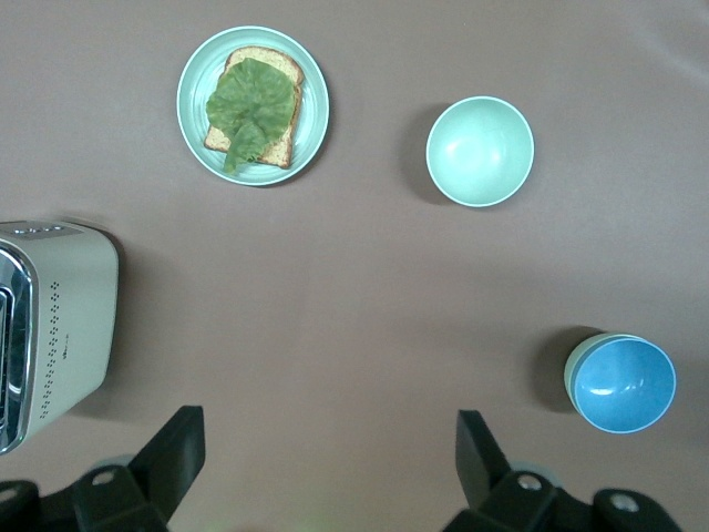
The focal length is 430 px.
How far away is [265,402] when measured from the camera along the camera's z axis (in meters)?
0.650

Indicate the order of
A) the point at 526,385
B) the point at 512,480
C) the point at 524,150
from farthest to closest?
1. the point at 526,385
2. the point at 524,150
3. the point at 512,480

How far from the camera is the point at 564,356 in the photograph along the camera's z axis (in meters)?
0.632

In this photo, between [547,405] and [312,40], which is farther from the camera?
[547,405]

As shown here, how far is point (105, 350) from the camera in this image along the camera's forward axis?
60.9 cm

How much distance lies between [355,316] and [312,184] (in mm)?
197

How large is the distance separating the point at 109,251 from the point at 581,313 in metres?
0.673

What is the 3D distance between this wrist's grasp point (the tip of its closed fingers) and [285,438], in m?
0.542

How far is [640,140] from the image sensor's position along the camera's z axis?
58.2 cm

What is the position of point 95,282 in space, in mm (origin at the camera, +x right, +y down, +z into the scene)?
(-338, 15, 549)

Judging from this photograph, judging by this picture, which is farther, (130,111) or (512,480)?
(130,111)

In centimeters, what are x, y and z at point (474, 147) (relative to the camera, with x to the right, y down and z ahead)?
(15.8, -16.6, 57.9)

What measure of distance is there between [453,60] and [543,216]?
9.67 inches

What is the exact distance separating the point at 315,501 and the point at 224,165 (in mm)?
527

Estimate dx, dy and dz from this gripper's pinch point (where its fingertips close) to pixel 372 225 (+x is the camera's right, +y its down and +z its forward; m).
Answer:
(0.031, -0.126, 0.441)

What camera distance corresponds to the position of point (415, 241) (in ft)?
1.995

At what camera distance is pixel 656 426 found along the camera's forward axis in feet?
2.110

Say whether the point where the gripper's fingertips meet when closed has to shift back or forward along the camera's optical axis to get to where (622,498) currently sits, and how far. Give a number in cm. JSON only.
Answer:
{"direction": "back", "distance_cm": 6.7}

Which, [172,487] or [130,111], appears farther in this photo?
[130,111]

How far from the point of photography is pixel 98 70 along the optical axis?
1.882 feet

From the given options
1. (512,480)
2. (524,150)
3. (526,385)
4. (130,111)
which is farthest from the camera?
(526,385)

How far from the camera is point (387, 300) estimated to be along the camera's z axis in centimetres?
62.3

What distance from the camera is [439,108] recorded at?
1.896 feet

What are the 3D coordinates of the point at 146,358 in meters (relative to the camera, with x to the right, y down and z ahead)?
(-0.317, 0.132, 0.642)

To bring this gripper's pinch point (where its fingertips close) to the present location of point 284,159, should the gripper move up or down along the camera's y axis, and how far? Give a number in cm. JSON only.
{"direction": "up", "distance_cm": 21.0}

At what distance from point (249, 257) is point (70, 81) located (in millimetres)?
336

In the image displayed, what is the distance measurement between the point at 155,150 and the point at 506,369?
0.593 meters
